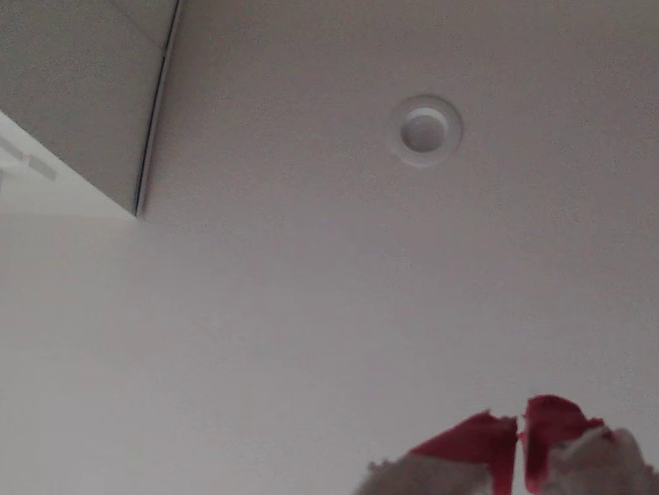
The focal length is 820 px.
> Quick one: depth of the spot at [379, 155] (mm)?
680 mm
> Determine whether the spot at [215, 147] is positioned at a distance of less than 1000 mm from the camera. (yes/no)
yes
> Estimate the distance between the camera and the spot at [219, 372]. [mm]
665 mm
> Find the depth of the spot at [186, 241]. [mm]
698 mm
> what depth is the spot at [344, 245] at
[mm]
667 mm
